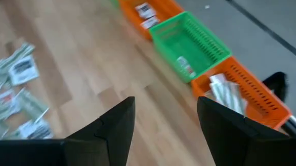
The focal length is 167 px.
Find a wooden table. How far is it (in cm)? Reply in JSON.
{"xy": [88, 69], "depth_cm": 38.3}
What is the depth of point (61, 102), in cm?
34.4
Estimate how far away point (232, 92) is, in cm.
33.9
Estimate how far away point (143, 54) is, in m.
0.407
